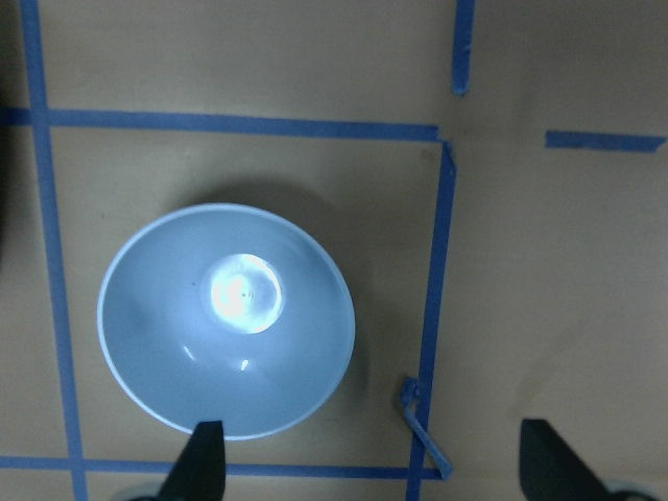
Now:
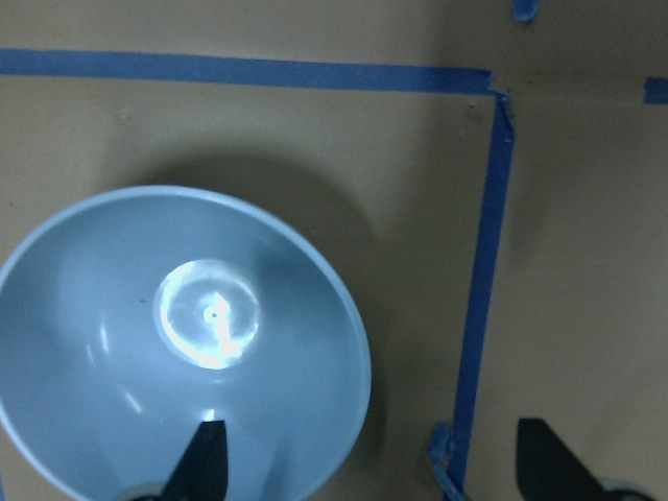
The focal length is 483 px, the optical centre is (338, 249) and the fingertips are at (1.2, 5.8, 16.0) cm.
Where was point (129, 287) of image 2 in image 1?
[186, 274]
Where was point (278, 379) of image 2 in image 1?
[290, 340]
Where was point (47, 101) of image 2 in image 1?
[133, 145]
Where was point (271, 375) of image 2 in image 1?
[286, 337]
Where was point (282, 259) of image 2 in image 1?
[296, 254]
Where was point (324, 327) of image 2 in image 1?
[324, 303]
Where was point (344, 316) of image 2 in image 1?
[339, 296]
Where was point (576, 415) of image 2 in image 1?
[511, 372]
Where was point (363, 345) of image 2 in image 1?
[351, 317]
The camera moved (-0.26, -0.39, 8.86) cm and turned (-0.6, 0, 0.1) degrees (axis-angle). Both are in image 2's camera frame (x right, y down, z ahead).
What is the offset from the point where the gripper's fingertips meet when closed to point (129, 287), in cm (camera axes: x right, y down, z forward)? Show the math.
In image 1: (186, 274)
Lens distortion: small
With the camera's turn undone = (186, 274) rotated by (0.6, 0, -0.1) degrees = (186, 269)
Disparity in x = 186 - 129 = 57 px
Pixels from centre = 186 - 338 = -152 px
Depth = (focal length * move right - pixels from centre * move ahead) / disparity = (483 * (-0.26) - (-152) * 8.86) / 57 = (-125.58 - (-1346.72)) / 57 = 1221.14 / 57 = 21.4 cm
Right of the camera = (x - centre x) * depth / focal length = (129 - 338) * 21.4 / 483 = -9.3 cm
Down from the camera = (y - centre y) * depth / focal length = (287 - 249) * 21.4 / 483 = 1.7 cm
Offset = (right, down, depth) - fingertips = (-9.3, 1.7, 21.4) - (1.2, 5.8, 16.0) = (-10.5, -4.1, 5.4) cm
Is that point where the fingertips would close? no
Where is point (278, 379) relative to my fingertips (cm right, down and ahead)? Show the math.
In image 1: (290, 340)
Lens distortion: small
With the camera's turn undone = (290, 340) rotated by (0.6, 0, -0.1) degrees = (290, 335)
Disparity in y = 335 - 379 = -44 px
Pixels from centre = 335 - 249 = 86 px
Depth = (focal length * move down - pixels from centre * move ahead) / disparity = (483 * (-0.39) - 86 * 8.86) / (-44) = (-188.37 - 761.96) / (-44) = -950.33 / (-44) = 21.6 cm
Right of the camera = (x - centre x) * depth / focal length = (278 - 338) * 21.6 / 483 = -2.7 cm
Down from the camera = (y - centre y) * depth / focal length = (379 - 249) * 21.6 / 483 = 5.8 cm
Offset = (right, down, depth) - fingertips = (-2.7, 5.8, 21.6) - (1.2, 5.8, 16.0) = (-3.9, 0.0, 5.6) cm
Is that point where the fingertips would close? no
